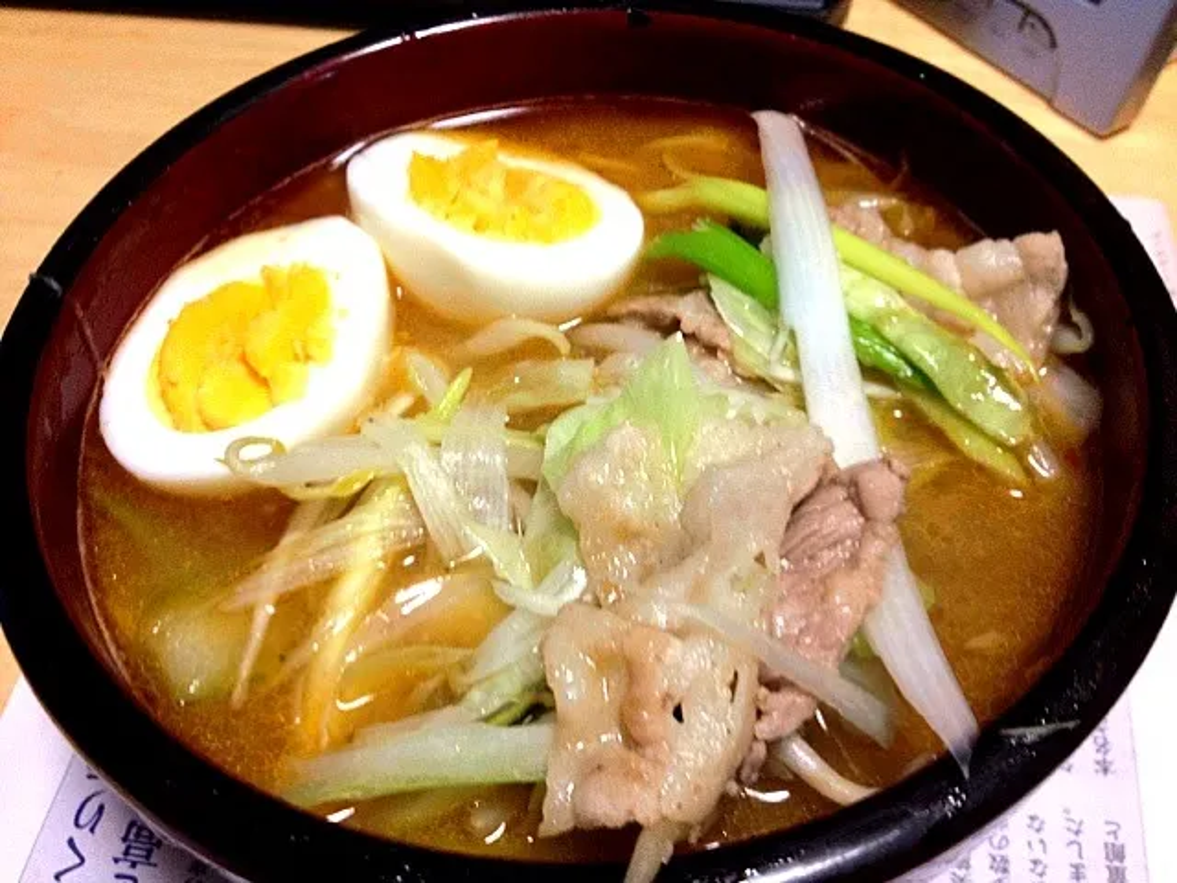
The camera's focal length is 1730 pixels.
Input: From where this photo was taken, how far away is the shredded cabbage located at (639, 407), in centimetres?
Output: It's about 27.0cm away.
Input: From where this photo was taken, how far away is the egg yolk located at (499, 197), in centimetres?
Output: It's about 32.3cm away.
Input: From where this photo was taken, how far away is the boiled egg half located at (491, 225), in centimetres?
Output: It's about 31.9cm away.
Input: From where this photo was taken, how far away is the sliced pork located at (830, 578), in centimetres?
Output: It's about 25.2cm away.
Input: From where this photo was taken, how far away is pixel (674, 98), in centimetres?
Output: It's about 35.2cm away.
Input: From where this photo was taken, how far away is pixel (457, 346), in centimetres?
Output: It's about 31.5cm away.
